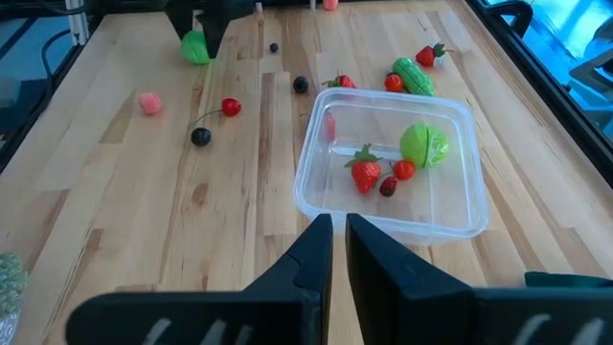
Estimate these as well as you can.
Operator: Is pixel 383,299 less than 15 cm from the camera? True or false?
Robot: true
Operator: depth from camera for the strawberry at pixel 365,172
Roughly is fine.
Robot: 33 cm
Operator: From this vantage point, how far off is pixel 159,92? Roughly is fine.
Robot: 46 cm
